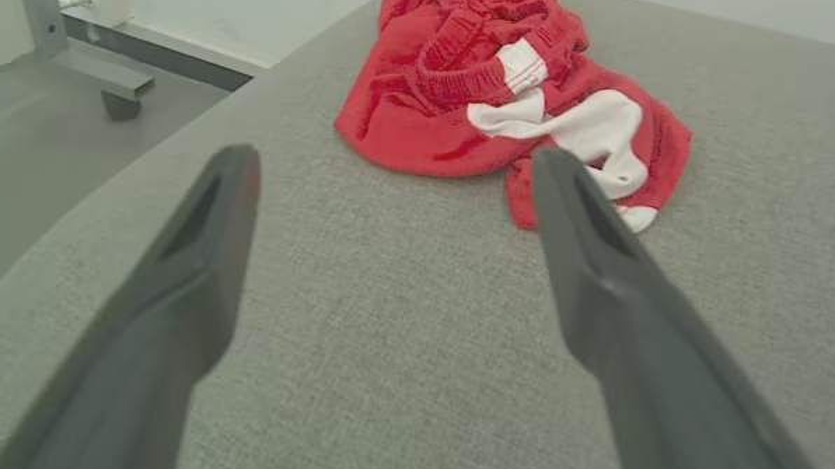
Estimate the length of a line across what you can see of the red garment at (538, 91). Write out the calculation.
Actual size ≈ 17.9 cm
Endpoints: (379, 22), (685, 156)
Size in the image = √((685 - 379)² + (156 - 22)²) = 334 px
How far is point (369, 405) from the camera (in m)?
0.23
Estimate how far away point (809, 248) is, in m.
0.27
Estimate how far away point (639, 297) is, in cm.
7.6
